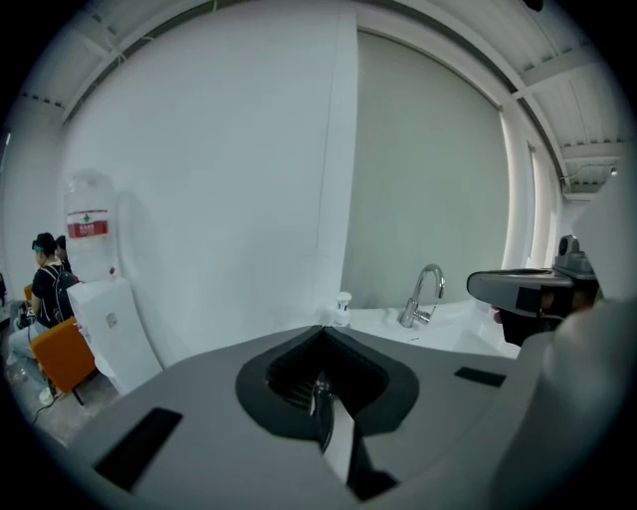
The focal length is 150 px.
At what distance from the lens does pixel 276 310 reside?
487 mm

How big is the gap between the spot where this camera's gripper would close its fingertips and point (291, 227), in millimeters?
375

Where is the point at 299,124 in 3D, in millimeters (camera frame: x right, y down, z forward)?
(-65, -410, 384)

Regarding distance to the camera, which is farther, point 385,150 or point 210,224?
point 385,150

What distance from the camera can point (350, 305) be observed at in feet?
2.19

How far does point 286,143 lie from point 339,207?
261 millimetres

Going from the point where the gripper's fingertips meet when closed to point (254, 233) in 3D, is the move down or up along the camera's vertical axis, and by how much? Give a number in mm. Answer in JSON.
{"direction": "up", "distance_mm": 117}

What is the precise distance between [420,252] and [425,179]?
1.154 ft

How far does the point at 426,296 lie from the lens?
66.0 cm

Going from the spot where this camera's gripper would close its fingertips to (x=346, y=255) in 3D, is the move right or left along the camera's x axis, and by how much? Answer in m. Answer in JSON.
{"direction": "right", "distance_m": 0.105}

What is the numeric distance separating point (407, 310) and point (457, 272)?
561 mm

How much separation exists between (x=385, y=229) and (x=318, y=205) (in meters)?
0.34

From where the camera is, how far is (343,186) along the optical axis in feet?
1.44

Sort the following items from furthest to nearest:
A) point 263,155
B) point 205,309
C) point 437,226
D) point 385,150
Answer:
point 437,226 > point 385,150 > point 205,309 > point 263,155

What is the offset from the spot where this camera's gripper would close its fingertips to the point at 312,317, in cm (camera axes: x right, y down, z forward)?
(-3.5, 16.5, 38.4)

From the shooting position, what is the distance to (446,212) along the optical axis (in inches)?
24.65

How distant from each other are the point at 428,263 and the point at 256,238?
2.590ft

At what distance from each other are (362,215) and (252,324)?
60.3 cm

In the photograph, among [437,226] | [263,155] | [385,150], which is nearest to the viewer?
[263,155]

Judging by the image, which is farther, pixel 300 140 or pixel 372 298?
pixel 372 298

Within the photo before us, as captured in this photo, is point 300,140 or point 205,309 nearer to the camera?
point 300,140

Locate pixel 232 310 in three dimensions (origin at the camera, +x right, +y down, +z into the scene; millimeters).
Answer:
(-315, 203, 480)

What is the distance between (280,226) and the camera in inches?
17.46

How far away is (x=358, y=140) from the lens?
0.53 m

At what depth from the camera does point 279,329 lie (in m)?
0.46

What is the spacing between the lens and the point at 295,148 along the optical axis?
1.314 ft

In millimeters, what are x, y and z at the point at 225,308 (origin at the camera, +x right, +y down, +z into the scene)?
(-342, 197, 476)
